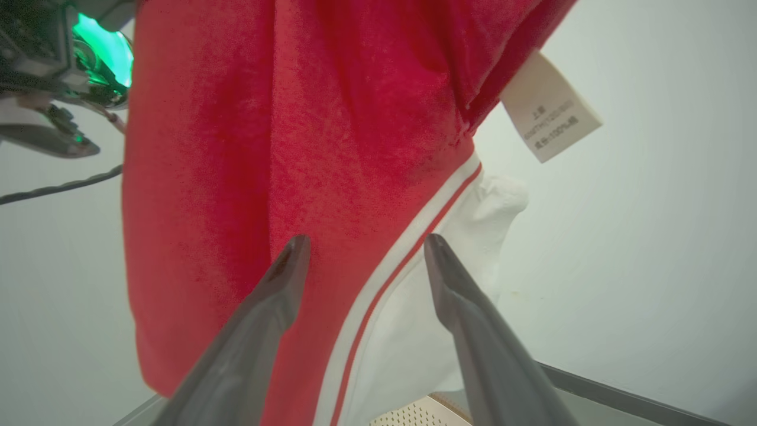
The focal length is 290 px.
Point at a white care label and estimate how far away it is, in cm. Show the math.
Pixel: (550, 115)
Opposite edges: (517, 133), (571, 85)
Apparent size = √((571 − 517)² + (133 − 85)²) = 72 px
Real size ≈ 3.0 cm
Depth = focal length × real size ÷ apparent size = 290 × 3.0 ÷ 72 = 12.1 cm
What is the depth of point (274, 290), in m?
0.082
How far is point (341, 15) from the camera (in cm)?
10.4
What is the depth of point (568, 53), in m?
0.386
